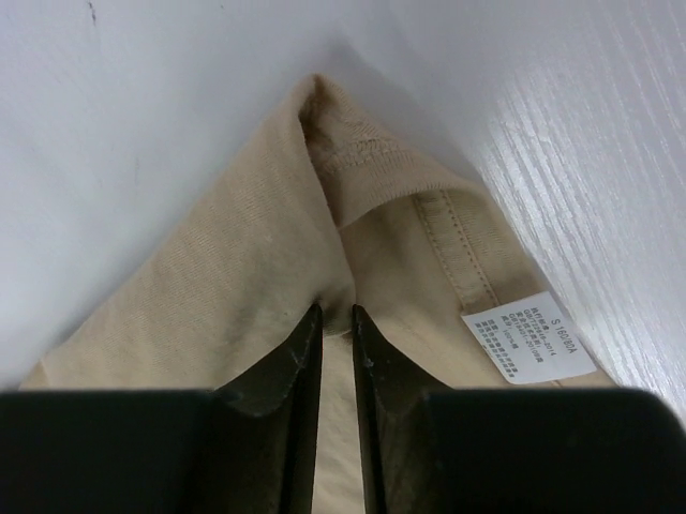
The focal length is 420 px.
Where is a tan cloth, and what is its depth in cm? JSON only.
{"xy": [327, 213], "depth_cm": 12.7}
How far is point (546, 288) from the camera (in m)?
0.134
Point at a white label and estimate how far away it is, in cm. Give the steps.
Position in the image: (525, 334)
Edges: (496, 365), (565, 319)
Span in pixels = sqrt((565 - 496)^2 + (365 - 319)^2) = 83 px
Physical span ≈ 2.8 cm
Depth = focal length * physical span / span in pixels = 420 * 2.8 / 83 = 14.2 cm
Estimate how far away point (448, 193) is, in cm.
12.7
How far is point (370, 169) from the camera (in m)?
0.121
